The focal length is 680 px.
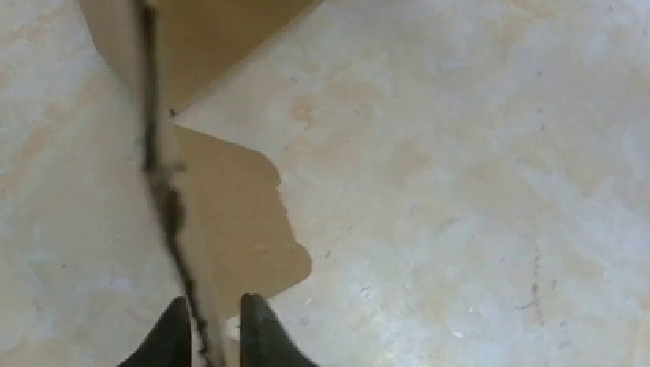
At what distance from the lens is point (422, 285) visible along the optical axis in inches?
10.91

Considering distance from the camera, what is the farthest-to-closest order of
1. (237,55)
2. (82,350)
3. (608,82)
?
(608,82) > (237,55) > (82,350)

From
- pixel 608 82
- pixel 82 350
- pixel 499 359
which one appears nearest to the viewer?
pixel 82 350

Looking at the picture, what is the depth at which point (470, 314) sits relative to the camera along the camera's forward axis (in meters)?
0.277

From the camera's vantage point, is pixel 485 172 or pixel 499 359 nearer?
pixel 499 359

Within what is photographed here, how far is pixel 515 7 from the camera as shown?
1.101 feet

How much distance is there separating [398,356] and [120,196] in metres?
0.125

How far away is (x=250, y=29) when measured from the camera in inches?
11.86

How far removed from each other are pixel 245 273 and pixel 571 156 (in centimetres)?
15.1

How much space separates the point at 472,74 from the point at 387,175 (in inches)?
2.55

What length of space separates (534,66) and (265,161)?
0.132 meters

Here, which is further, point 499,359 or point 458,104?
point 458,104

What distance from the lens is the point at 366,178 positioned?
289 millimetres

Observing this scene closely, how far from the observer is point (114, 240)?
25.7 centimetres

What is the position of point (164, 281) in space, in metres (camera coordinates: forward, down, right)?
(0.256, 0.038, -0.062)

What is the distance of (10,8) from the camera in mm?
283

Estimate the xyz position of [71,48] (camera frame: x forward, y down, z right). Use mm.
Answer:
(282, -58, -108)

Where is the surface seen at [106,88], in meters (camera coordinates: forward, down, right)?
(0.279, -0.040, -0.092)

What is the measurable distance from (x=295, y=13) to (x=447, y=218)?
0.112 meters

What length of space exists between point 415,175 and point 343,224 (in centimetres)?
3.9

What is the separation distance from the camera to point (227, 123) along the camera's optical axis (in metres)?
0.285

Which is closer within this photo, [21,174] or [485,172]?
[21,174]

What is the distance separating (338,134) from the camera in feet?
0.962
